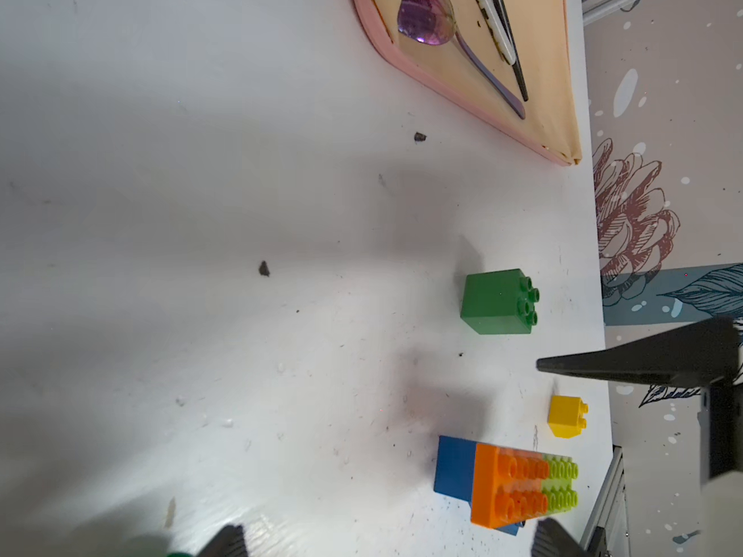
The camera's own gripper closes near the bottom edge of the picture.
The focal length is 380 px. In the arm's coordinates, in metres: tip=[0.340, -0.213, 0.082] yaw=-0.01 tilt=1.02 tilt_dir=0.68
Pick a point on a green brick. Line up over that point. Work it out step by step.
Green brick: at (499, 293)
Where the gripper would land: (239, 485)
Gap right in the image ≈ 0.163 m
Gap up in the image ≈ 0.084 m
Image right, in the arm's axes = (cos(yaw), sin(yaw)) = (cos(-0.01), sin(-0.01)) = (1.000, -0.010)
Image up, in the arm's axes = (-sin(yaw), cos(yaw)) = (0.010, 1.000)
Move = gap right × image right + gap up × image up = 0.163 × (1.000, -0.010) + 0.084 × (0.010, 1.000) = (0.164, 0.082) m
New position = tip + move = (0.340, -0.213) + (0.164, 0.082) = (0.504, -0.131) m
Length of the move = √(0.164² + 0.082²) = 0.183 m
Lined up to begin with (within 0.02 m)? 0.183 ≥ 0.02, so no
